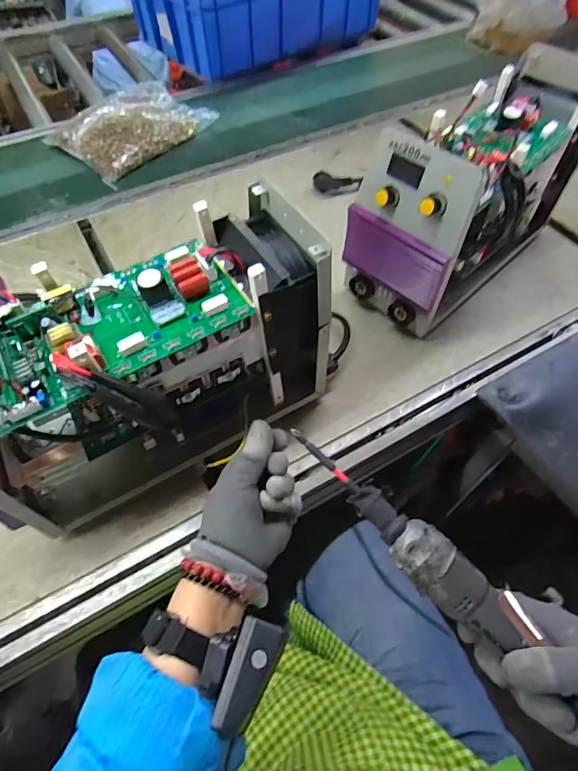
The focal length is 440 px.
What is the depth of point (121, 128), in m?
0.879
